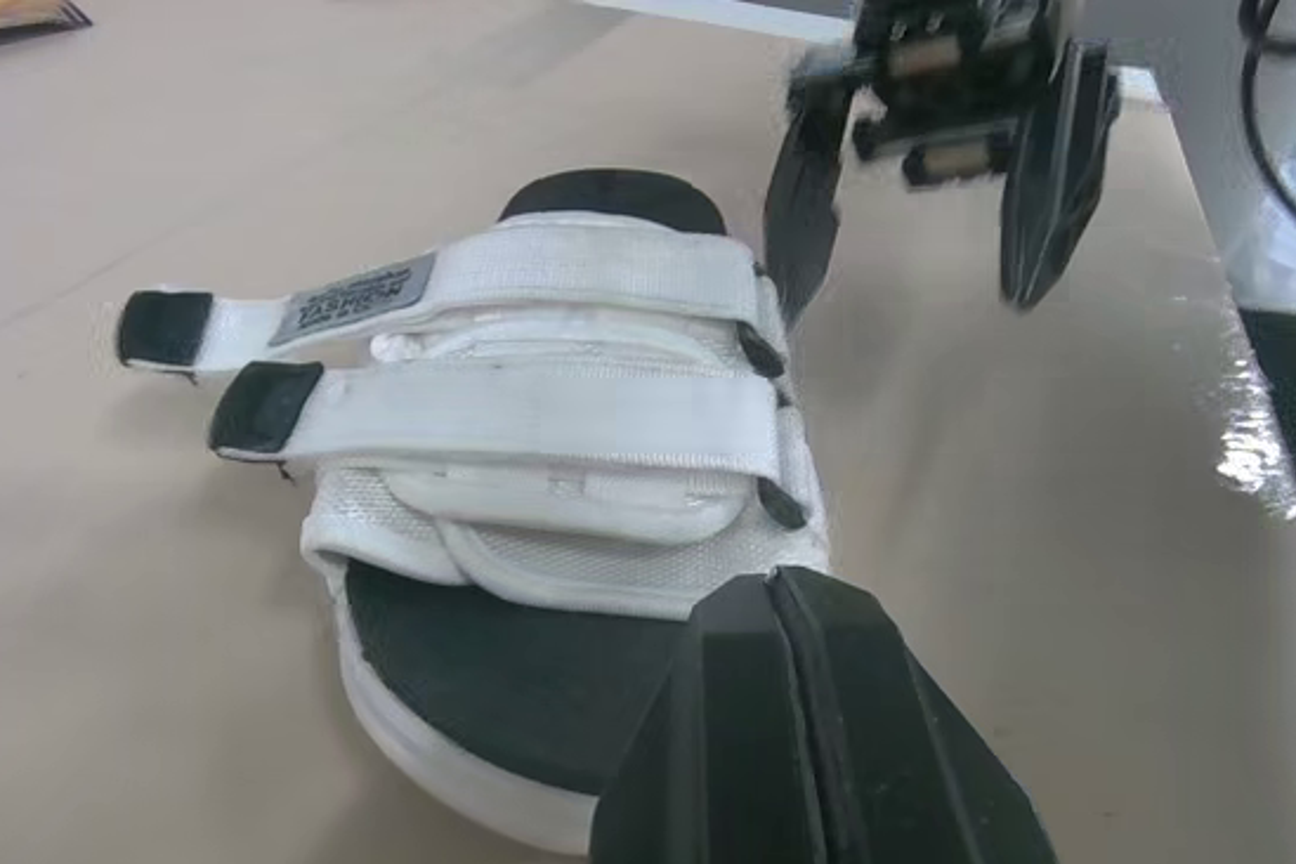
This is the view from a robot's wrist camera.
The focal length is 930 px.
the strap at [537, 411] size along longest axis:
111 millimetres
